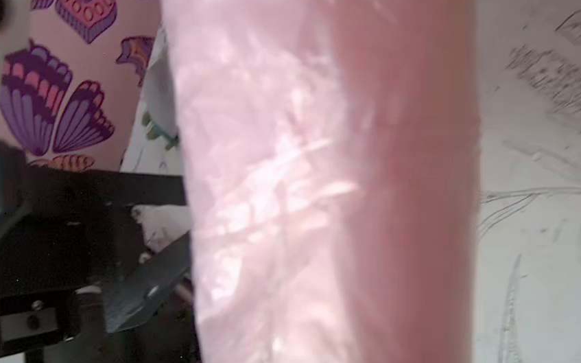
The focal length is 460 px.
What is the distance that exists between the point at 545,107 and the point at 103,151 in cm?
61.7

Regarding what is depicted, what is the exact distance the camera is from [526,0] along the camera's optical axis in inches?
12.05

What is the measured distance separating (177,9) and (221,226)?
0.087 feet

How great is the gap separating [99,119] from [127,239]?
21.41 inches

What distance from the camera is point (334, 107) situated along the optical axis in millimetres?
53

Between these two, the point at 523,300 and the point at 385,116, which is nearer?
the point at 385,116

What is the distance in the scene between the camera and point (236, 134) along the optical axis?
0.188ft

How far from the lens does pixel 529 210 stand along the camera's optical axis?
0.939ft

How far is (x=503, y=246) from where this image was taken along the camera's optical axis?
0.30 metres

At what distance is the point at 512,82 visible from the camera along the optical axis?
305 millimetres

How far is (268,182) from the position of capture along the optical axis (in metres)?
0.06

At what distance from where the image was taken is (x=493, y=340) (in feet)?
0.96

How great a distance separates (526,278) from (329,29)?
28.4 centimetres

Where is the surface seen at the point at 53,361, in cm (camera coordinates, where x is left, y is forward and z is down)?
(18.4, 38.9, 13.3)

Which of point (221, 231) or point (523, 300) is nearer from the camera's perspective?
point (221, 231)

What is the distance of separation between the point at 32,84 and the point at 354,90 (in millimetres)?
682

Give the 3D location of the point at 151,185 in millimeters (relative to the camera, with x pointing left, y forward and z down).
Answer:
(56, 202, 2)

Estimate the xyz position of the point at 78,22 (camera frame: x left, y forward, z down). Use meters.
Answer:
(0.275, 0.653, -0.195)

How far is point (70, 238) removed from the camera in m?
0.21

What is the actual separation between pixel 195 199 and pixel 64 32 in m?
0.67
